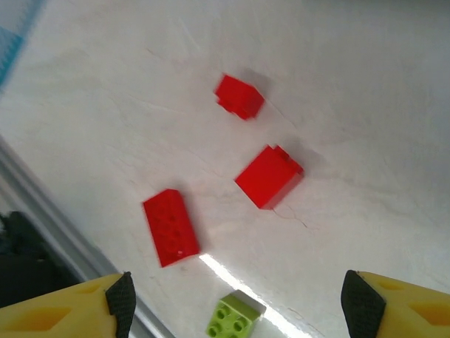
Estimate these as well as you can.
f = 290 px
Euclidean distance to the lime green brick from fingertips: 15.1 cm.
